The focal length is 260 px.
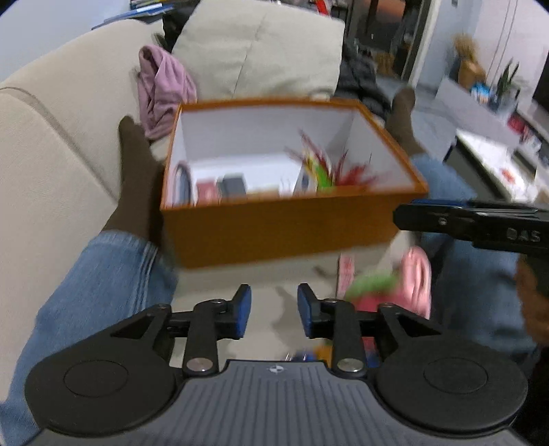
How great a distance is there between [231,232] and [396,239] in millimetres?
257

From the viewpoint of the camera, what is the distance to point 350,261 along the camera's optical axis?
0.326 m

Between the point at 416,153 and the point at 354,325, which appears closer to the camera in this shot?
the point at 354,325

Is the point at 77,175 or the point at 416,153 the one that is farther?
the point at 416,153

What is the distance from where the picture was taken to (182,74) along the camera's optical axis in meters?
0.446

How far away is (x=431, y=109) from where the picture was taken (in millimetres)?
1938

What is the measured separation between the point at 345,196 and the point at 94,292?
25.6 cm

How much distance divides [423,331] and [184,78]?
0.580 m

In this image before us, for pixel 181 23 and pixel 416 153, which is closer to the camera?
pixel 416 153

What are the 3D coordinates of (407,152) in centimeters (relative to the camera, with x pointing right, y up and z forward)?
(28.3, 16.4, 47.8)

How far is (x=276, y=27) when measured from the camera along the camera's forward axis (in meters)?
0.499

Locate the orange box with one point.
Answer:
(288,223)

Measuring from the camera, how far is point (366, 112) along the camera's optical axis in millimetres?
366

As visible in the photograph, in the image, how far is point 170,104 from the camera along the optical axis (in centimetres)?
45.5

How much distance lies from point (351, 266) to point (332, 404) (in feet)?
0.960

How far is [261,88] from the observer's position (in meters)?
0.500

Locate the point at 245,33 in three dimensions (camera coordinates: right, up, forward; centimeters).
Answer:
(-7.2, 47.5, 48.6)

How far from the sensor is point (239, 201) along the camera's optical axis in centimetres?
22.4

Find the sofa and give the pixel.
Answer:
[51,144]
